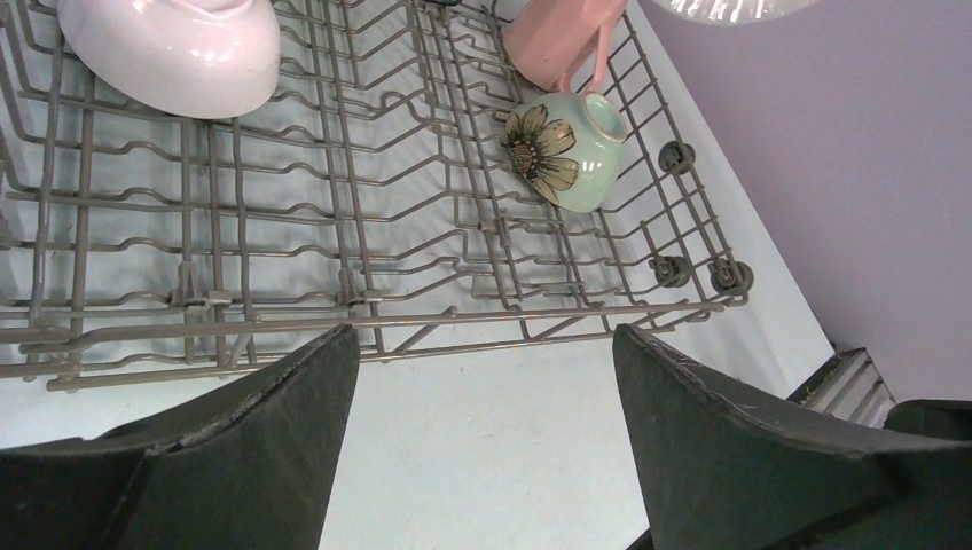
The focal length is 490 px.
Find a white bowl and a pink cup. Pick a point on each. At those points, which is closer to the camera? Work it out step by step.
White bowl: at (183, 52), depth ~ 25.5 cm
Pink cup: at (562, 29), depth ~ 44.9 cm
Compare the depths: 25.5 < 44.9
Closer to the camera: white bowl
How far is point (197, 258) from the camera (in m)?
0.26
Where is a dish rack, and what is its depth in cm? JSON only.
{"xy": [208, 237], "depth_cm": 26.9}
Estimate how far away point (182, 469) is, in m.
0.07
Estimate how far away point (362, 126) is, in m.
0.36
